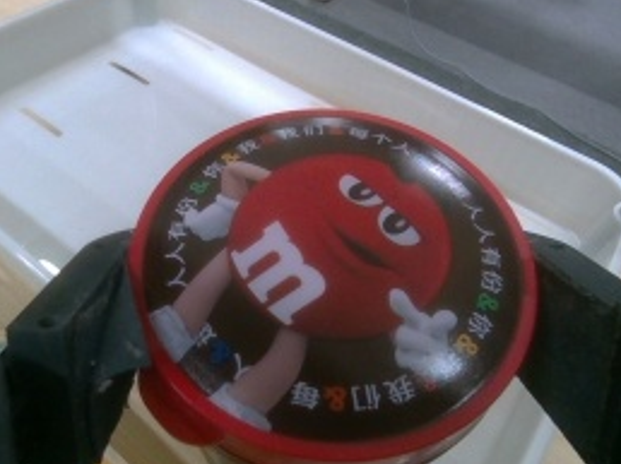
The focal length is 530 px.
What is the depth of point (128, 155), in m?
0.272
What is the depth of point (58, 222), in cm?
24.4
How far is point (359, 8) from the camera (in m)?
1.638
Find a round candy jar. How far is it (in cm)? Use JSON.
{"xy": [330, 299], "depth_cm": 7.8}
